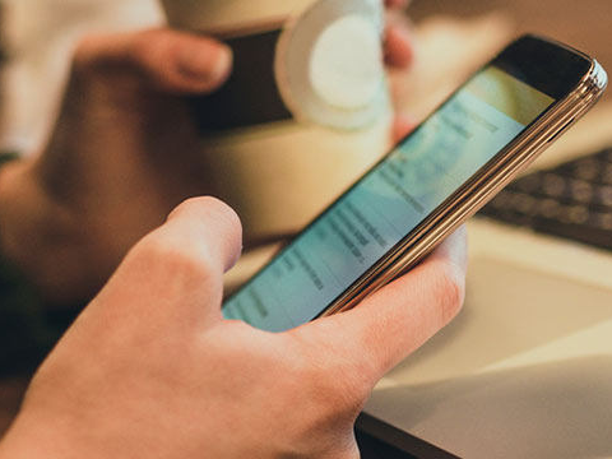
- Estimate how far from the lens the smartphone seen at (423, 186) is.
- Roughly 0.306 m
